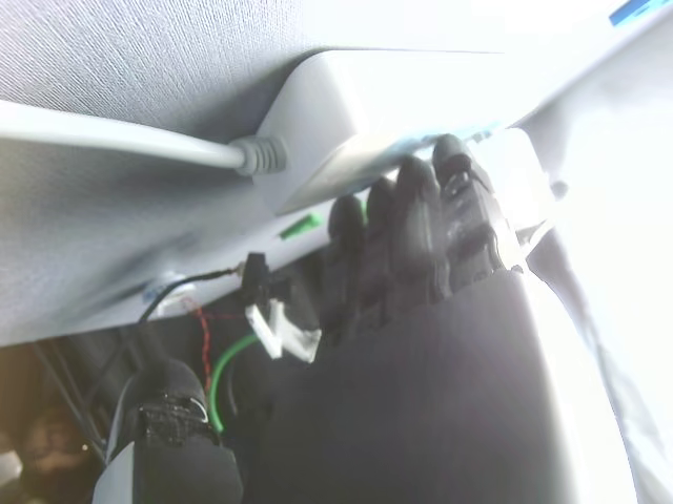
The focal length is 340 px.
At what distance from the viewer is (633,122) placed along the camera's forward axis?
417mm

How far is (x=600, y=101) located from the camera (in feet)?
1.404

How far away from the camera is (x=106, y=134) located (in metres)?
0.083

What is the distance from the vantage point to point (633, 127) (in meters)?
0.420

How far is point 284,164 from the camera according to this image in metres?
0.131
